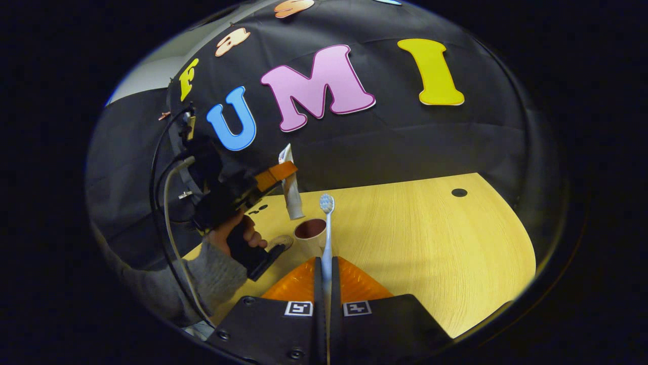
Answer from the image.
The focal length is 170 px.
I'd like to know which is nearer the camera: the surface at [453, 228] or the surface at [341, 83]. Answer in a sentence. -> In this photo, of the surface at [453, 228] and the surface at [341, 83], the one closer to the camera is the surface at [453, 228].
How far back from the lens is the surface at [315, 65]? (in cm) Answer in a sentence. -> As far as I can tell, the surface at [315, 65] is 38.7 centimeters from the camera.
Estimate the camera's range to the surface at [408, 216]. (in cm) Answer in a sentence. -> The camera is separated from the surface at [408, 216] by 38.9 centimeters.
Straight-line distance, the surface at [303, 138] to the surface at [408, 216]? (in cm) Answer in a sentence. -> The surface at [303, 138] and the surface at [408, 216] are 46.5 centimeters apart.
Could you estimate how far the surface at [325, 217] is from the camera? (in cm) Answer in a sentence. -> The surface at [325, 217] lies at roughly 52.3 centimeters from the camera.
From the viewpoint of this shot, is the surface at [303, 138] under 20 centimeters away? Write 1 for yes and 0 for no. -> 0
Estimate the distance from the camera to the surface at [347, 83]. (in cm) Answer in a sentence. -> The distance between the lens and the surface at [347, 83] is 40.6 centimeters.
